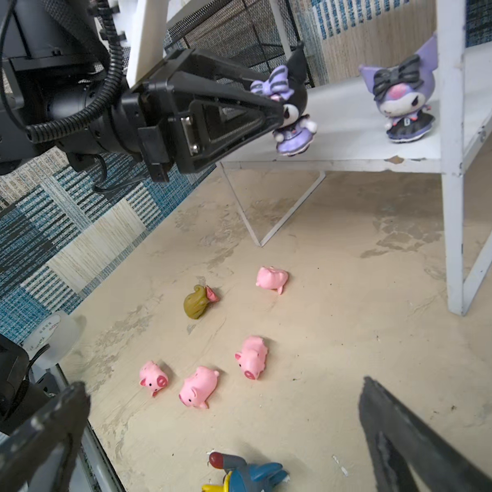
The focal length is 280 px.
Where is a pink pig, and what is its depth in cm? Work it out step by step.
Position in the image: (199, 385)
Edge pixels: (184, 382), (212, 392)
Size in the image = √((212 − 184)² + (392 − 382)²) = 30 px
Real size ≈ 3.4 cm
Depth = focal length × real size / size in the image = 280 × 3.4 / 30 = 31.7 cm
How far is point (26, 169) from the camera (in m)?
0.641
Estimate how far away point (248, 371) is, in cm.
30.7
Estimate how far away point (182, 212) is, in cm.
77.3
